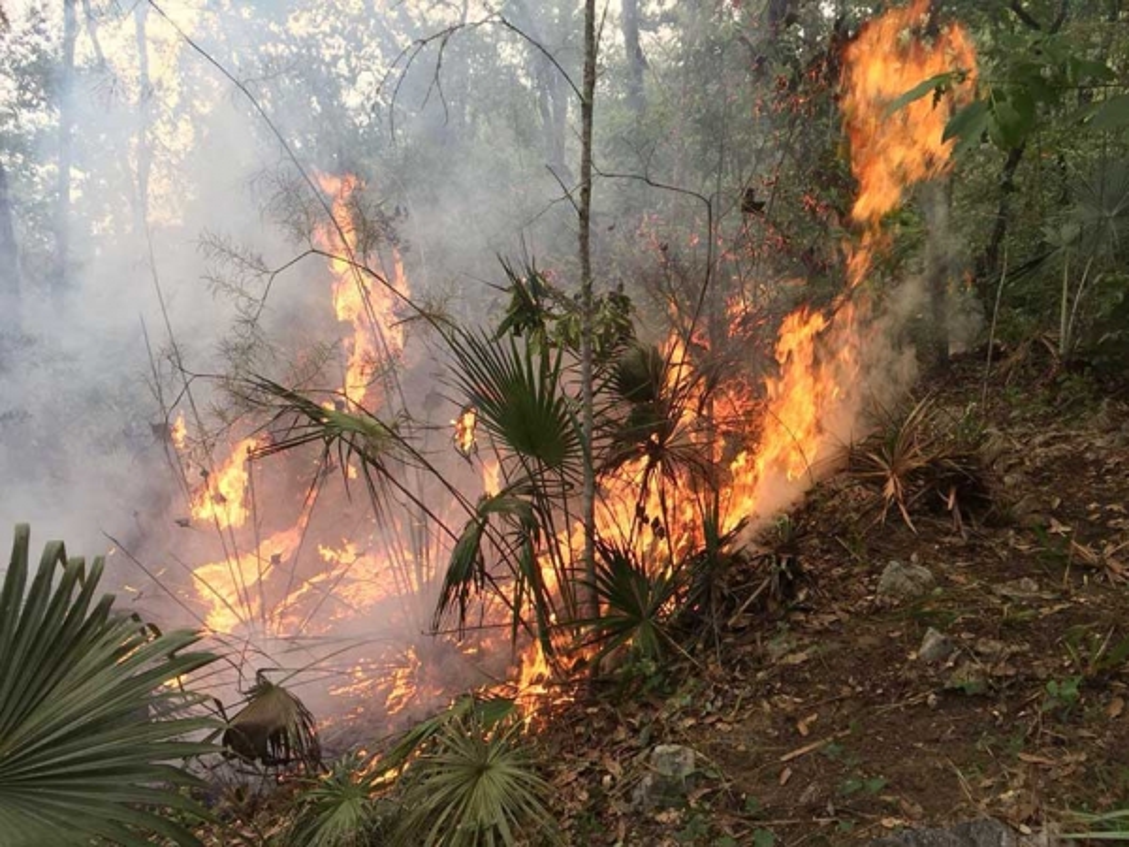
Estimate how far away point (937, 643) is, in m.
3.047
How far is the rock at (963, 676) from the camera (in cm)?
286.9
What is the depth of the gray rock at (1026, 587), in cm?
335.5
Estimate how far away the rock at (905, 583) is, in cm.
355.1
